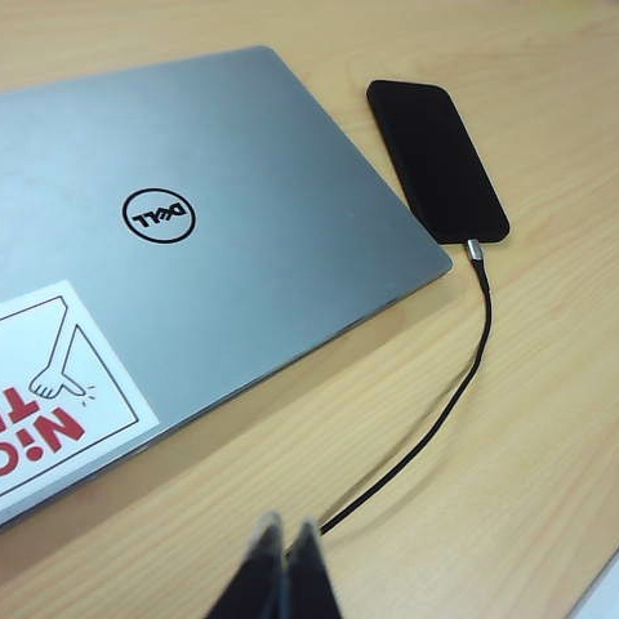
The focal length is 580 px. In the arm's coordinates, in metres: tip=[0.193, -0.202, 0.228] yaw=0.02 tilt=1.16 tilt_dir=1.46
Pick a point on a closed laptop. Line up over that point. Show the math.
Closed laptop: pixel (155, 258)
Spot straight below the gripper: below the image
Error right in the image ≈ -0.052 m
Error up in the image ≈ 0.189 m
Image right, in the arm's axes = (cos(yaw), sin(yaw)) = (cos(0.02), sin(0.02)) = (1.000, 0.020)
Image up, in the arm's axes = (-sin(yaw), cos(yaw)) = (-0.020, 1.000)
Move = error right × image right + error up × image up = -0.052 × (1.000, 0.020) + 0.189 × (-0.020, 1.000) = (-0.056, 0.188) m
New position = tip + move = (0.193, -0.202) + (-0.056, 0.188) = (0.137, -0.014) m
Distance to move = √((-0.056)² + 0.188²) = 0.196 m
Lined up already (within 0.02 m)? 0.196 ≥ 0.02, so no
